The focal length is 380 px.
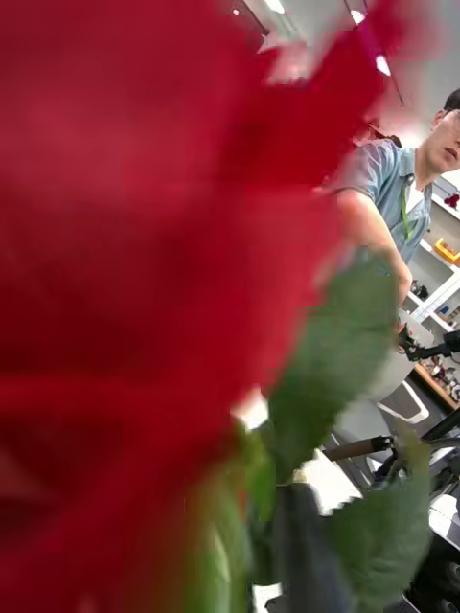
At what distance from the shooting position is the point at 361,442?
1208 mm

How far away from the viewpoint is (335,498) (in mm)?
696

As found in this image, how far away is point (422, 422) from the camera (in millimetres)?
2116
